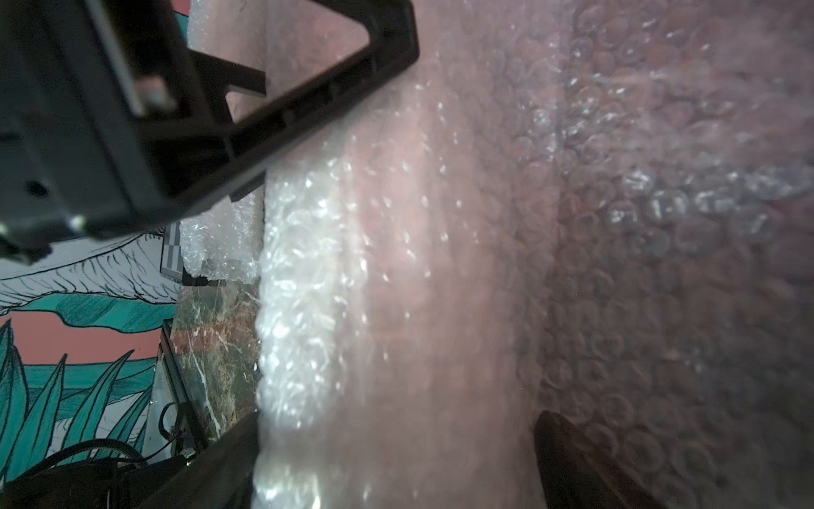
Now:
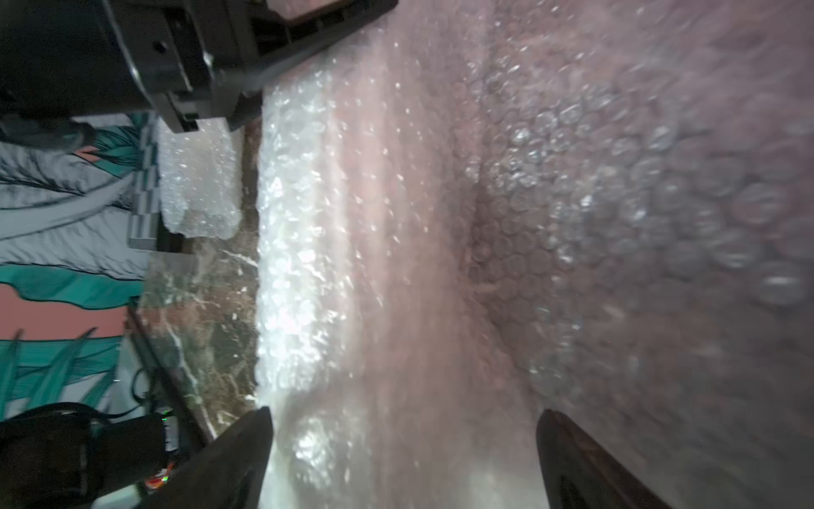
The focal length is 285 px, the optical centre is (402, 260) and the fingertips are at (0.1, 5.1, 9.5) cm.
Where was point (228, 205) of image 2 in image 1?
[247, 254]
